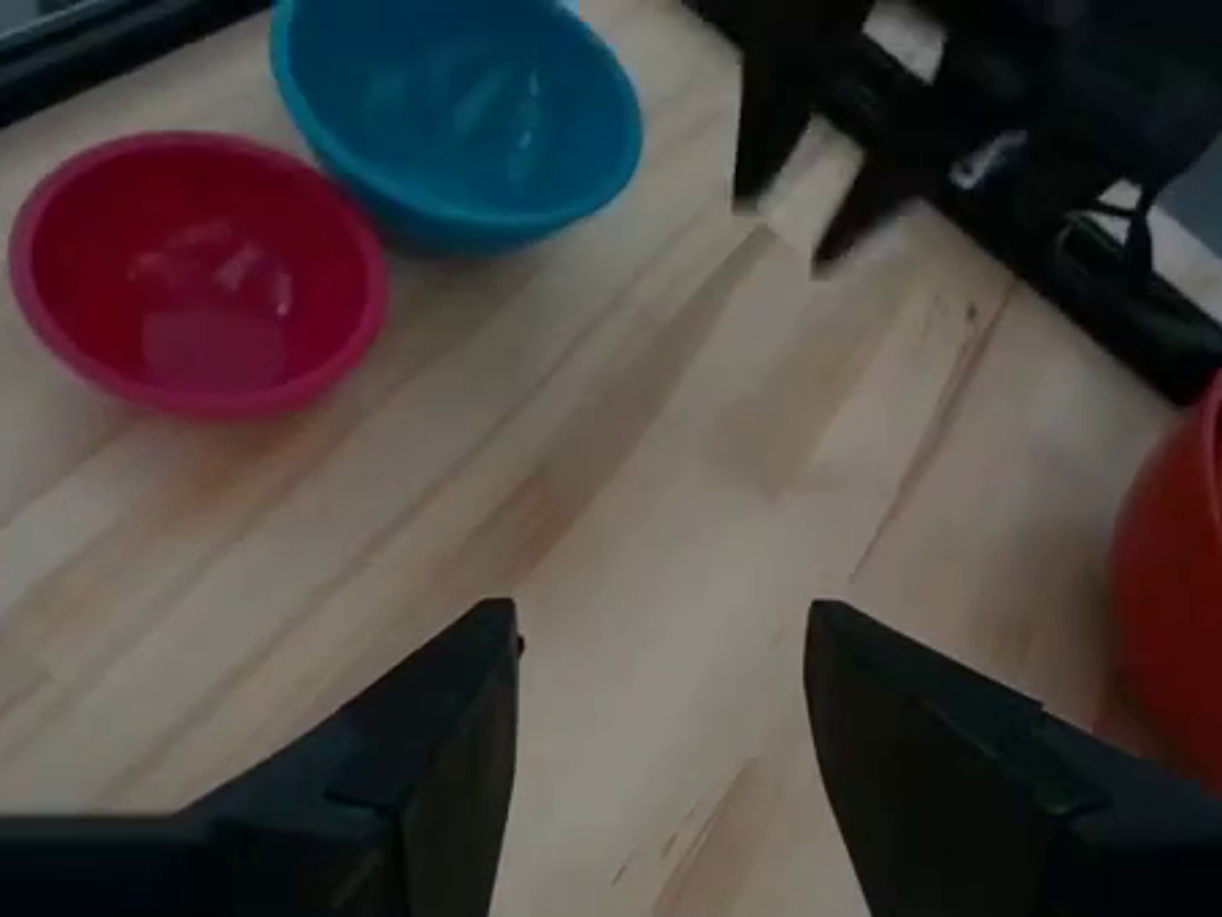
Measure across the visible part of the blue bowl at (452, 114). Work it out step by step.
Actual span ≈ 14.0 cm
Edges: (296, 127), (642, 127)
Apparent span = 642 - 296 = 346 px
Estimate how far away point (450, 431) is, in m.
0.36
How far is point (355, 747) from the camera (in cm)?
6.7
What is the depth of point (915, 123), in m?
0.25
